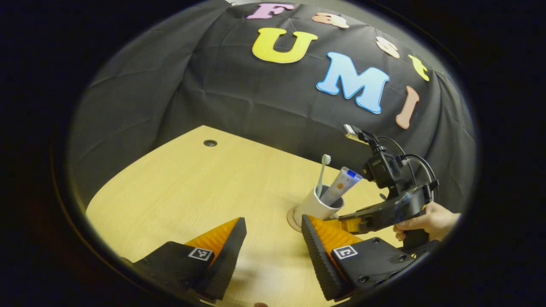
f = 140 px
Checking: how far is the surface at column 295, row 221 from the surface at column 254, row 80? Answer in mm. 815 millimetres or so.
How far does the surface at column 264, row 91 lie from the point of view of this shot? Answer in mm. Around 704 millimetres.
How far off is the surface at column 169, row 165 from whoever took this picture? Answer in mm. 368 millimetres.
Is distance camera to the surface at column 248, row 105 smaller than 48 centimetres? Nope.
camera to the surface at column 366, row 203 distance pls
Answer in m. It's 0.482 metres away.
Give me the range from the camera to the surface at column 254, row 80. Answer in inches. The surface at column 254, row 80 sits about 26.9 inches away.
